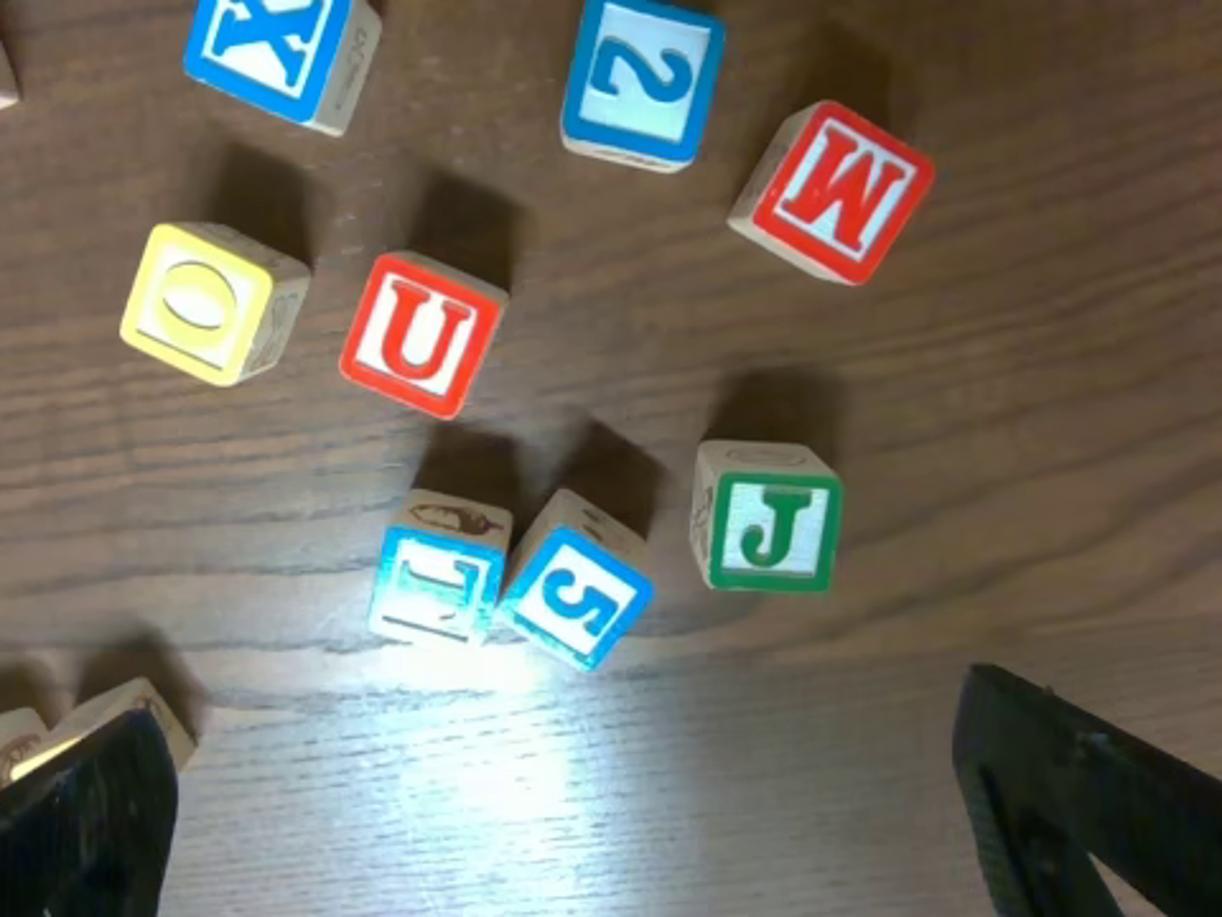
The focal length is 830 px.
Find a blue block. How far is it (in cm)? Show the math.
Location: (576, 597)
Edge pixels: (527, 566), (624, 633)
Apparent size = √((624 - 527)² + (633 - 566)²) = 118 px
Physical size ≈ 3.0 cm
Distance from the camera = focal length · physical size / apparent size = 830 · 3.0 / 118 = 21.1 cm
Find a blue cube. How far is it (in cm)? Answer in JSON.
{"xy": [286, 59], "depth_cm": 17.5}
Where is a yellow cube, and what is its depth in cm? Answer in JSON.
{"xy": [220, 291], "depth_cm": 18.9}
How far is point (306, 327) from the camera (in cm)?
22.1
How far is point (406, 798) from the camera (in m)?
0.259
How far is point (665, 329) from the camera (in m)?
0.216
